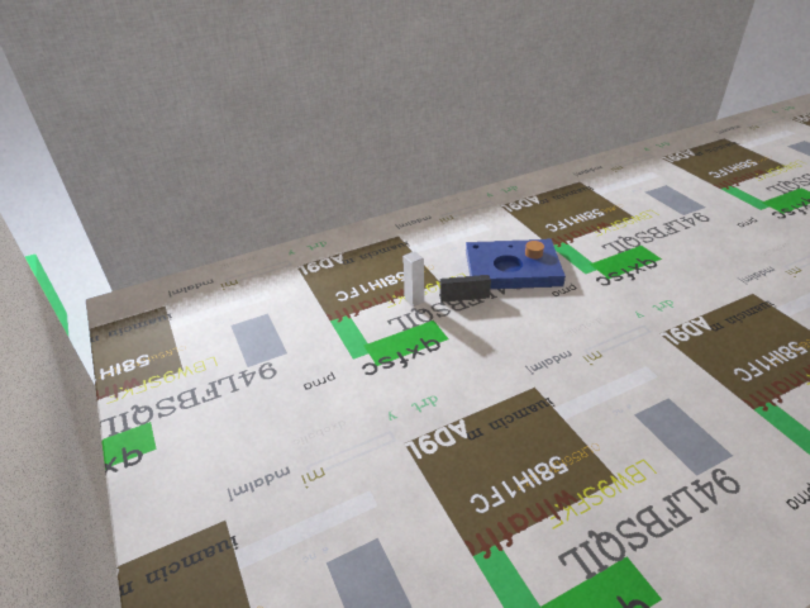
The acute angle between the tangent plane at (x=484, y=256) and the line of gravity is 90°.
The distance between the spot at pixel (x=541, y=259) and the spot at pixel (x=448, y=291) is 5 in.
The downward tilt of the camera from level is 40°.
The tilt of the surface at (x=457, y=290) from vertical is 0°.
